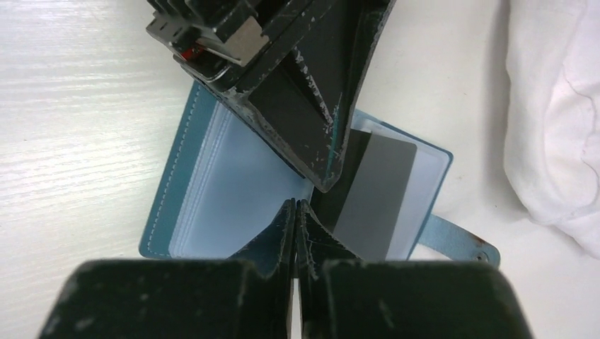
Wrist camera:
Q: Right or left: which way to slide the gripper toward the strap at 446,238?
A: Right
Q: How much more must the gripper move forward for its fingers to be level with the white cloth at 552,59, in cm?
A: 6.8 centimeters
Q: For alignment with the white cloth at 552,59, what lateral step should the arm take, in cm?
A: Right 13.9 centimeters
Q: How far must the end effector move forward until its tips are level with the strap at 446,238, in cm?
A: 1.4 centimeters
